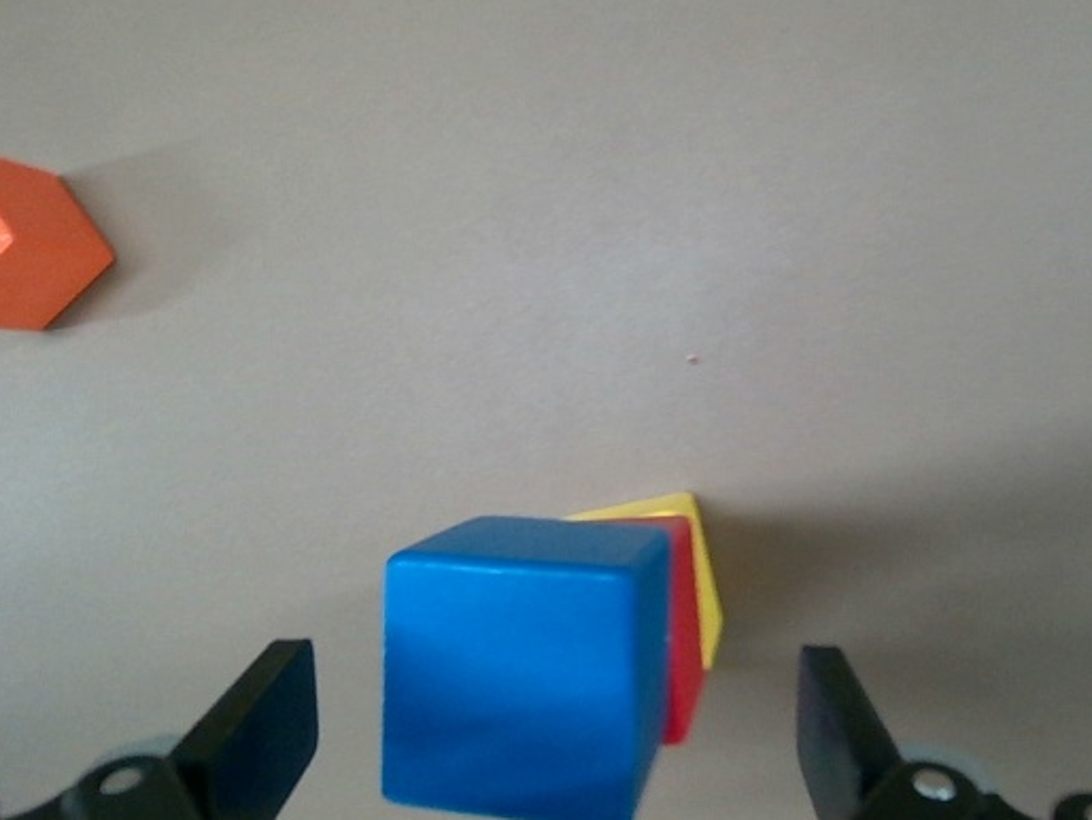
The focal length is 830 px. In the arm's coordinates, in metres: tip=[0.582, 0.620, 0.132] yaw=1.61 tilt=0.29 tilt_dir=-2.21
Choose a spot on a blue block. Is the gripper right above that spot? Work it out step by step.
Blue block: pixel (521, 670)
Where the gripper would land: (567, 665)
Gap right in the picture: about -0.005 m
Gap up in the picture: about 0.003 m
Picture right, in the arm's axes = (cos(yaw), sin(yaw)) = (cos(1.61), sin(1.61)) = (-0.039, 0.999)
Picture up, in the arm's axes = (-sin(yaw), cos(yaw)) = (-0.999, -0.039)
Move = gap right * picture right + gap up * picture up = -0.005 * (-0.039, 0.999) + 0.003 * (-0.999, -0.039) = (-0.003, -0.005) m
New position = tip + move = (0.582, 0.620) + (-0.003, -0.005) = (0.579, 0.615) m
Length of the move = sqrt((-0.003)^2 + (-0.005)^2) = 0.006 m
Lined up (within 0.02 m)? 0.006 < 0.02, so yes
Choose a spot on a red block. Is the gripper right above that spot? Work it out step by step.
Red block: pixel (680, 629)
Where the gripper would land: (567, 665)
Gap right in the picture: about 0.017 m
Gap up in the picture: about -0.002 m
Picture right, in the arm's axes = (cos(yaw), sin(yaw)) = (cos(1.61), sin(1.61)) = (-0.039, 0.999)
Picture up, in the arm's axes = (-sin(yaw), cos(yaw)) = (-0.999, -0.039)
Move = gap right * picture right + gap up * picture up = 0.017 * (-0.039, 0.999) + (-0.002) * (-0.999, -0.039) = (0.001, 0.017) m
New position = tip + move = (0.582, 0.620) + (0.001, 0.017) = (0.583, 0.637) m
Length of the move = sqrt(0.001^2 + 0.017^2) = 0.017 m
Lined up (within 0.02 m)? 0.017 < 0.02, so yes
